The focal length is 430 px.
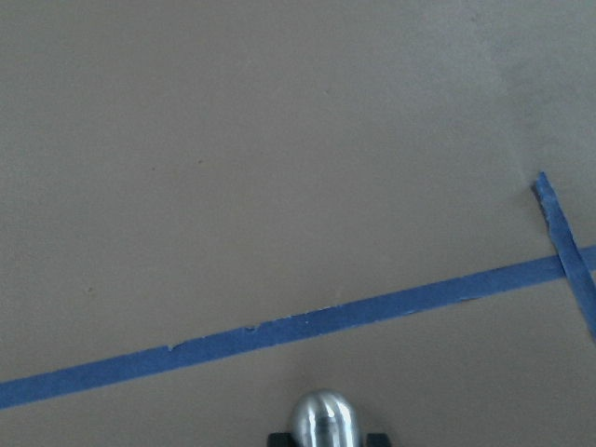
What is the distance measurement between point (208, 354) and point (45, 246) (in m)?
0.086

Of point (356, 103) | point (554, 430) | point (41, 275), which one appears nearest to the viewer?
point (554, 430)

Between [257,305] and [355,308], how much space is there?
0.131 ft

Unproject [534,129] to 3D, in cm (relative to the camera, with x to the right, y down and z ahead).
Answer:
(11.0, -4.5, 20.2)

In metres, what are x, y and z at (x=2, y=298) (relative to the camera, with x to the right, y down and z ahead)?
(-0.123, 0.030, 0.179)

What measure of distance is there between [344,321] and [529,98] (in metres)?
0.140

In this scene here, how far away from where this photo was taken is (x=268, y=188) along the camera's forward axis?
19.4cm

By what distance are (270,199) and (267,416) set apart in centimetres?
8.8

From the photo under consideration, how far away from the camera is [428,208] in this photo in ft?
0.623

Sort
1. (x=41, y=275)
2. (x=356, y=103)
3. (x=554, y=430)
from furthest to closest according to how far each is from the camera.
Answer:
(x=356, y=103) → (x=41, y=275) → (x=554, y=430)

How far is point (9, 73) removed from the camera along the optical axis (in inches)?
8.49

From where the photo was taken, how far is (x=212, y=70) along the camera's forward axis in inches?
8.44

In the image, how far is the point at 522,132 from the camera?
0.660 feet

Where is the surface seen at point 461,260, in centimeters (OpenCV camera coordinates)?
(6.8, 1.4, 18.2)

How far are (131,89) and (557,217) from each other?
205 millimetres

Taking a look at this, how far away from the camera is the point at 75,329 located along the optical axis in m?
0.175

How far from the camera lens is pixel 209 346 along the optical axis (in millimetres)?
172

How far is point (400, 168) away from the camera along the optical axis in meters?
0.196

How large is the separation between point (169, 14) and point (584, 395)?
0.256 meters

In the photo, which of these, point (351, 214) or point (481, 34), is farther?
point (481, 34)

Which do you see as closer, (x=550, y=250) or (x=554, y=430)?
(x=554, y=430)

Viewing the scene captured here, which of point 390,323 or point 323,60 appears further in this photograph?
point 323,60

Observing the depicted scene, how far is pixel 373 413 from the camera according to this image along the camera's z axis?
0.535 ft
